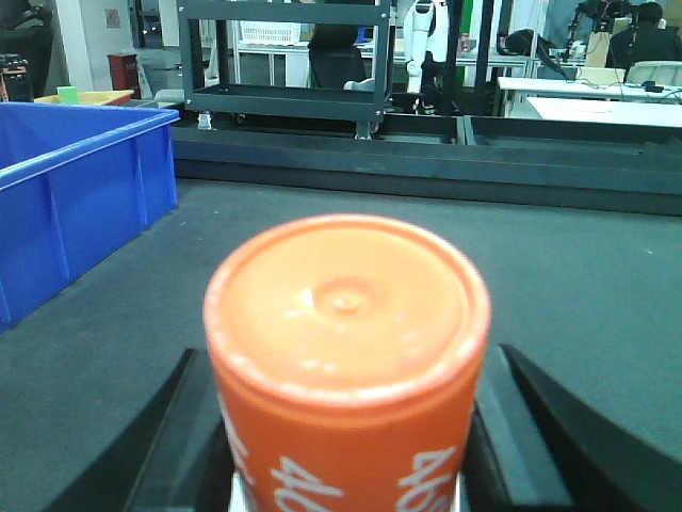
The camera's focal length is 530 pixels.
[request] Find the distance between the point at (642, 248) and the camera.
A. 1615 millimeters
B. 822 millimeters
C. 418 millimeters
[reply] B
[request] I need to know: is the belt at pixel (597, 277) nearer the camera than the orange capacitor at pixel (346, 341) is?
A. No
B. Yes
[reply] A
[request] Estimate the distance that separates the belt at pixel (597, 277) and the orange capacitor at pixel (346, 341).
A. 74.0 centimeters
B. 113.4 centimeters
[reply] A
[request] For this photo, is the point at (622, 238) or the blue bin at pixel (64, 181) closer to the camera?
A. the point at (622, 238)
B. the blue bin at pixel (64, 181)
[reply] B
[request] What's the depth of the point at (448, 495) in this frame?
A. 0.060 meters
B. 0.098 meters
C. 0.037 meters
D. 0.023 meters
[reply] B
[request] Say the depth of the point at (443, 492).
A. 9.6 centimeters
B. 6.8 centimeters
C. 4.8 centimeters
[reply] A
